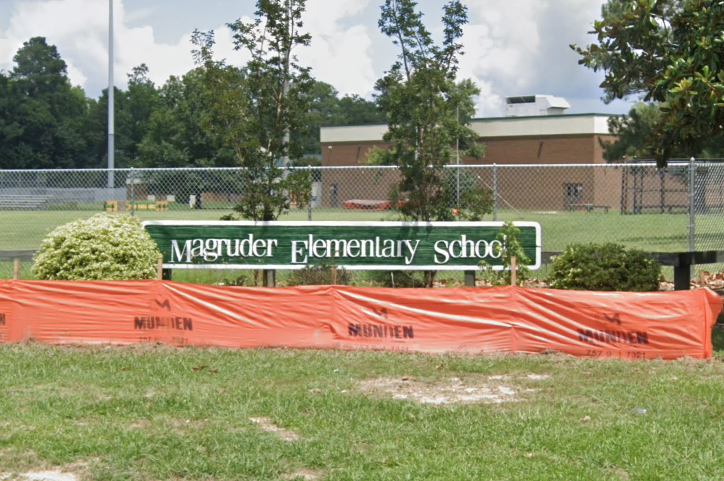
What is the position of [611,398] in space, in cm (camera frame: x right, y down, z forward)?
(203, 129, 721)

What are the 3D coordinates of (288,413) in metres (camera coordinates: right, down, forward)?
(-0.56, 1.31, 6.71)

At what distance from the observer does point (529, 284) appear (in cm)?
1478

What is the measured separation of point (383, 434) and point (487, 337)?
353 cm

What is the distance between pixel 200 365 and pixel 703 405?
4606mm

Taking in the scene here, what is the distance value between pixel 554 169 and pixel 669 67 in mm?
39628

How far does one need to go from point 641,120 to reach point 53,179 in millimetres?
33469

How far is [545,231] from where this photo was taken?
24156 millimetres

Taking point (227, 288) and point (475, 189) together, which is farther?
point (475, 189)

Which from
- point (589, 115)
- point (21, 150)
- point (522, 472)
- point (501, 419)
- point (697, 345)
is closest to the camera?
point (522, 472)

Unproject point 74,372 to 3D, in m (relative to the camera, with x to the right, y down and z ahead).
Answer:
(-2.69, 1.24, 8.30)

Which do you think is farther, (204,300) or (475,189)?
(475,189)

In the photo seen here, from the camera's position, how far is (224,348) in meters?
9.69

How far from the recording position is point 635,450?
5719mm

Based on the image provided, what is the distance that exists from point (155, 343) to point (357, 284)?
14.2ft

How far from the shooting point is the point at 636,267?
11078mm

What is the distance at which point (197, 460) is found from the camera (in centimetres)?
556

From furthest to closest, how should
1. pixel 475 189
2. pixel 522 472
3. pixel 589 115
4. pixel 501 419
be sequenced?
pixel 589 115 → pixel 475 189 → pixel 501 419 → pixel 522 472

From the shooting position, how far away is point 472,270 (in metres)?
12.2

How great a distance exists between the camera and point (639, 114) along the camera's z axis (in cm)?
2789

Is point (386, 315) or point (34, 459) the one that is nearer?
point (34, 459)

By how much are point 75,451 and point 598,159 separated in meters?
50.7

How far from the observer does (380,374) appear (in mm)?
8273
